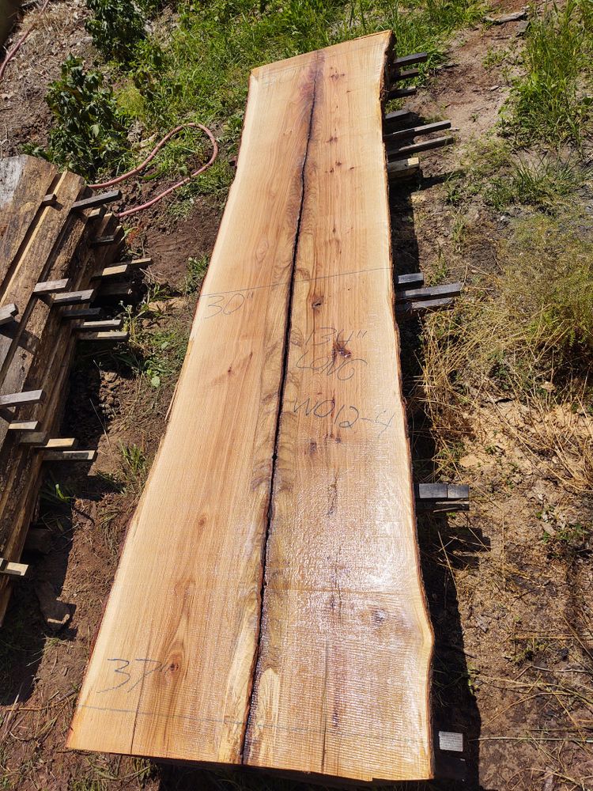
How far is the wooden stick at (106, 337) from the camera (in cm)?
347.1
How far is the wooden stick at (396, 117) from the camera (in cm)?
387.5
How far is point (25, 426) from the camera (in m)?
2.684
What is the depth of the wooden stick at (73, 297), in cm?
318.9
